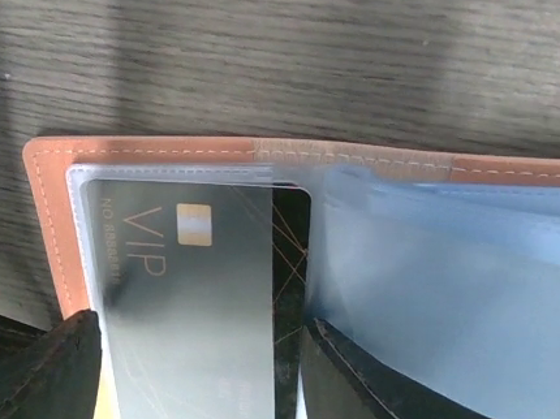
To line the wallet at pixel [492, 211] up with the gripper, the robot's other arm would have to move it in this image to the left.
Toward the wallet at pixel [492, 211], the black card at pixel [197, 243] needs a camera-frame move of 6.2 cm right, 0.6 cm up and 2.2 cm back.
